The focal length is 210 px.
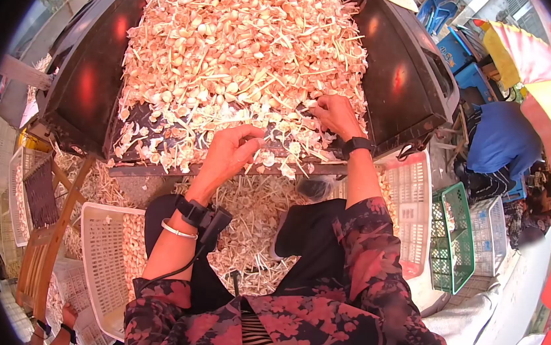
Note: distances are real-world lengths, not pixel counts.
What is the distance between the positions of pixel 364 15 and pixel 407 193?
66.1cm

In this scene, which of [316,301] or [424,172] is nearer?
[316,301]

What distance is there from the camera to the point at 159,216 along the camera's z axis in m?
0.296

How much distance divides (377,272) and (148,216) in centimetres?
38.4

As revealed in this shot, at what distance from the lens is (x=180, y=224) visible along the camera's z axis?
10.70 inches

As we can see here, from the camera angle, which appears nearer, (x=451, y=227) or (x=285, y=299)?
(x=285, y=299)

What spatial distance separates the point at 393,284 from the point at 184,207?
1.038ft

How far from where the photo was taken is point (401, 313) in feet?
0.539

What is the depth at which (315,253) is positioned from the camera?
0.370 meters

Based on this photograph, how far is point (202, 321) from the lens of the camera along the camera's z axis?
0.218 m

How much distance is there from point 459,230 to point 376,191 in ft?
3.415

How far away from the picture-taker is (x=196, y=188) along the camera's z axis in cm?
28.9

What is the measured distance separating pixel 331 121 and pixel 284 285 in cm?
34.4

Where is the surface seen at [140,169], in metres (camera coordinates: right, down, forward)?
(-0.278, -0.010, 0.355)

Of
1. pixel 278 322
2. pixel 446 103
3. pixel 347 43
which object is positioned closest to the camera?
pixel 278 322

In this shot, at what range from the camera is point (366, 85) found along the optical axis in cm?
44.5

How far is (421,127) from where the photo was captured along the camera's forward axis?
0.935ft

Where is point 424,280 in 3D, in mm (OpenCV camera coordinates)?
(786, 569, 755)

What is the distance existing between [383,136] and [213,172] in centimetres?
35.1

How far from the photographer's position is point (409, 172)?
68.5 cm

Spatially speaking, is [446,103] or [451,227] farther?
[451,227]

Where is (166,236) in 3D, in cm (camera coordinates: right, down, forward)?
(-16.7, 9.5, 26.8)

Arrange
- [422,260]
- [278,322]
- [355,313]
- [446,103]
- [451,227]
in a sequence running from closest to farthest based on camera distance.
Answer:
[355,313]
[278,322]
[446,103]
[422,260]
[451,227]
